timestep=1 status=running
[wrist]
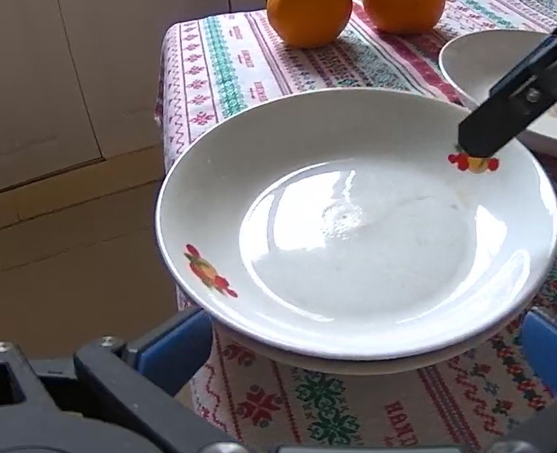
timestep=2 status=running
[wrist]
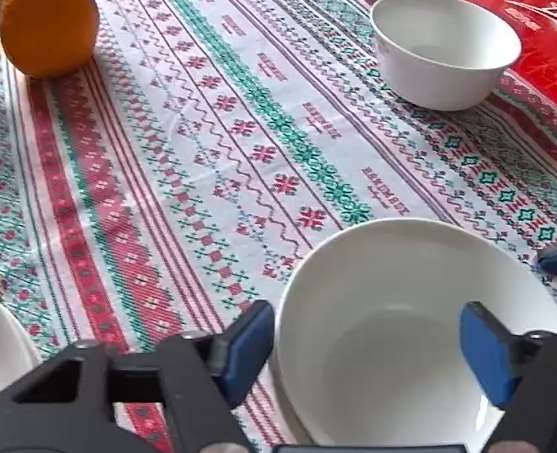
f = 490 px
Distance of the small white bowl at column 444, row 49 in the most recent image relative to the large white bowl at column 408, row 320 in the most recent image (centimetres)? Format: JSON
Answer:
{"estimate_cm": 26.2}
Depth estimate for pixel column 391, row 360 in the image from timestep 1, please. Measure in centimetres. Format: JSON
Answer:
{"estimate_cm": 14.5}
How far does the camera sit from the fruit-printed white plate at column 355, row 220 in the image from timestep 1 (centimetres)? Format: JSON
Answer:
{"estimate_cm": 23.8}
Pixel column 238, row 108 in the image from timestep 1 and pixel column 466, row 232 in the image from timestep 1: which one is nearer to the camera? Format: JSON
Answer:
{"estimate": "pixel column 466, row 232 in the image from timestep 1"}
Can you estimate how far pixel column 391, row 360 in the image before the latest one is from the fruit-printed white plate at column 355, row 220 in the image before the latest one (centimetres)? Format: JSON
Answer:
{"estimate_cm": 10.4}
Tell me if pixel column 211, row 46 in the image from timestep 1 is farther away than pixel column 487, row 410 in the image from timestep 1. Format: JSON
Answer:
{"estimate": true}
